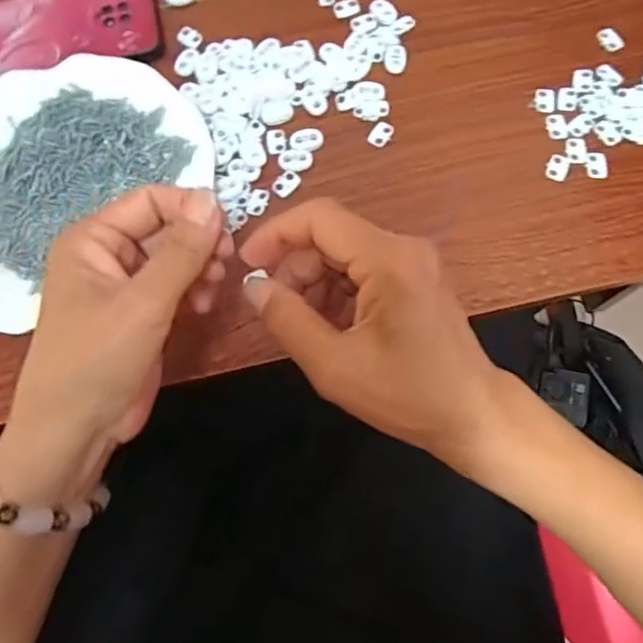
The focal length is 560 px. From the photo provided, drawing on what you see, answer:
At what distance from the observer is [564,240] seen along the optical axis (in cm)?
35.4

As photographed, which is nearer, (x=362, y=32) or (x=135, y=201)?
(x=135, y=201)

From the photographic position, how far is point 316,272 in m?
0.266

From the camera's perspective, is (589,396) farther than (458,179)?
Yes

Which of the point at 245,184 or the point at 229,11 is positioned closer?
the point at 245,184

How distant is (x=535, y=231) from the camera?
357 mm

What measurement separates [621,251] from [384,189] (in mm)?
157

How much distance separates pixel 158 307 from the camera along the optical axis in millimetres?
230

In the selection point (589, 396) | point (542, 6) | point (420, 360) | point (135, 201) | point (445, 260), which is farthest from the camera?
point (589, 396)

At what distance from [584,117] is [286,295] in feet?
0.873

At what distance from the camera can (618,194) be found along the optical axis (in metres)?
0.358

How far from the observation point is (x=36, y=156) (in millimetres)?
372

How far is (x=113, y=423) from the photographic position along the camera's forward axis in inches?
9.48

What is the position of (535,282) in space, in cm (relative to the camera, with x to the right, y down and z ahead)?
(13.6, -2.5, 35.1)

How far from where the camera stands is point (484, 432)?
9.11 inches

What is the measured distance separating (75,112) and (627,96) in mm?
380

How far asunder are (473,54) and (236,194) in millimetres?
198

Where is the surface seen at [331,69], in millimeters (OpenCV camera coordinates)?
(8, -180, 389)

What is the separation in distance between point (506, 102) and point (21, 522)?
0.367m

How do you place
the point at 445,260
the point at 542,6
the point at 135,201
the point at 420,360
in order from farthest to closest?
the point at 542,6 → the point at 445,260 → the point at 135,201 → the point at 420,360

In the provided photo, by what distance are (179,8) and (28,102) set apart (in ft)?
0.433

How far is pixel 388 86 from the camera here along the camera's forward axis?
385 millimetres

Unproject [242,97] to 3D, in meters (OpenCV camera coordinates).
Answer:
(-0.055, -0.157, 0.385)
